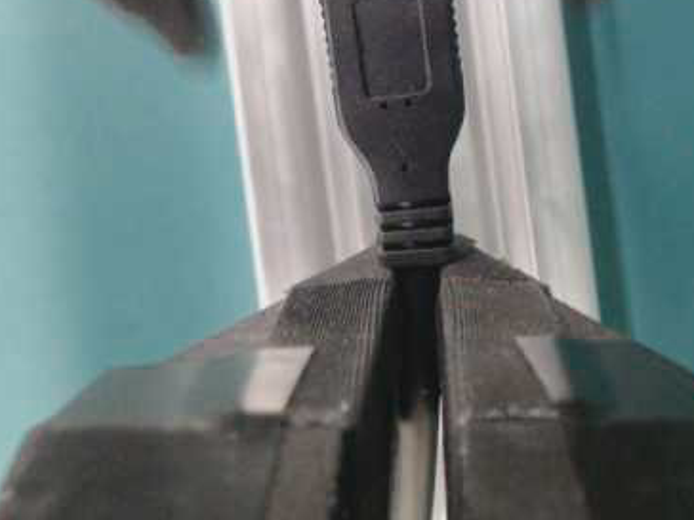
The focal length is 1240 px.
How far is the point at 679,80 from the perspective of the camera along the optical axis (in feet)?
0.809

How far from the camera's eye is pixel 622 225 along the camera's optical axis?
248mm

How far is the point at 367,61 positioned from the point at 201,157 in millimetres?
110

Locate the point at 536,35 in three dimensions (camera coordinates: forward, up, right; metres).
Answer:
(0.220, 0.040, 0.034)

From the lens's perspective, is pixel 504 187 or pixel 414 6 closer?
pixel 414 6

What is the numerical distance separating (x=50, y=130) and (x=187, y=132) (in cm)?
2.7

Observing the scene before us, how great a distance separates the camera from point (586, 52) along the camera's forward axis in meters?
0.247

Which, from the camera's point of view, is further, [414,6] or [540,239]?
[540,239]

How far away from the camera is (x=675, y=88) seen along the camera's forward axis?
0.247 metres

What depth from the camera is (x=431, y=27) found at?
0.463 feet

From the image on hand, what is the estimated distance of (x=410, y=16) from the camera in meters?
0.141

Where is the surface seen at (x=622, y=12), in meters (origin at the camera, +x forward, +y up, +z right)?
(0.246, 0.050, 0.056)

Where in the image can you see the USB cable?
(393, 67)

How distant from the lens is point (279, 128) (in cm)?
22.2

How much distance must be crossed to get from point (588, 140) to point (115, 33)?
0.096 meters

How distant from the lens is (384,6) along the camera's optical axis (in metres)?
0.141

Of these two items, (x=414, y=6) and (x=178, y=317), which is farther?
(x=178, y=317)

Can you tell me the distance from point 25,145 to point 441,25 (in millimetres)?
131
